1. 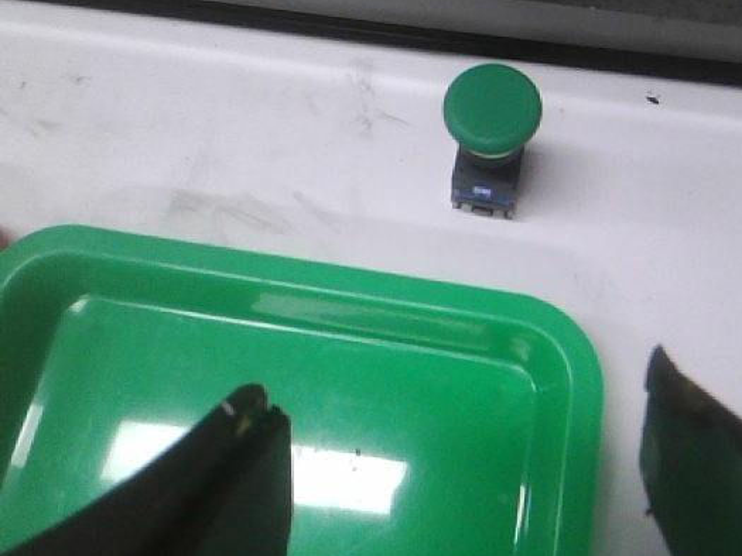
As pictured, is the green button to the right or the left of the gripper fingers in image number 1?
right
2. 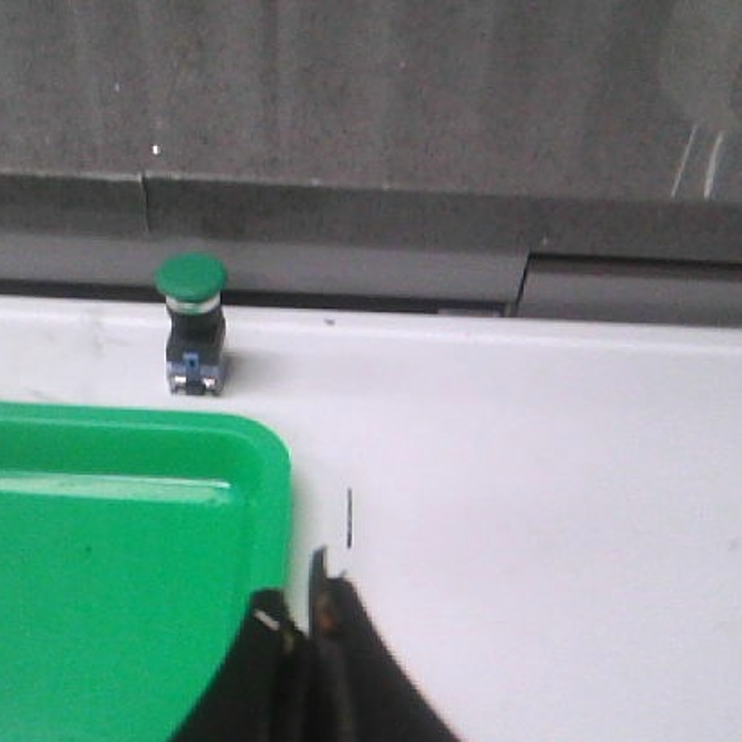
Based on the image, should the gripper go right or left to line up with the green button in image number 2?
left
